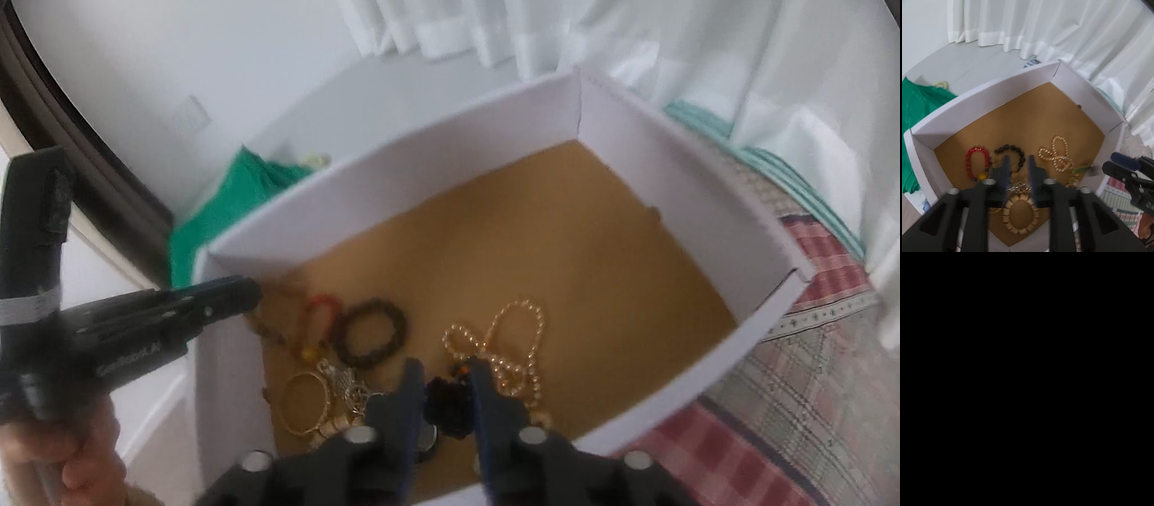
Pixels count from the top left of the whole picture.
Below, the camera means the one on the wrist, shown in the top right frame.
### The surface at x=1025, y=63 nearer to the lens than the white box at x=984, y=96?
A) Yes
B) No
B

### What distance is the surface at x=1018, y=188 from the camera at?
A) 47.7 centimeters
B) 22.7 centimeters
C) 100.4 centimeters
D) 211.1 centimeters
B

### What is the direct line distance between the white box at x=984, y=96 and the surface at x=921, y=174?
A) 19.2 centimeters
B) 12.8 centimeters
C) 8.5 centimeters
A

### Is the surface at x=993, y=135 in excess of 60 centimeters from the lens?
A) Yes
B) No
B

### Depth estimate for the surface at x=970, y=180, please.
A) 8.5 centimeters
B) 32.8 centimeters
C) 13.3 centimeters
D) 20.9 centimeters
D

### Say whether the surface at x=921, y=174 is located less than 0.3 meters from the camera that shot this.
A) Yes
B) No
A

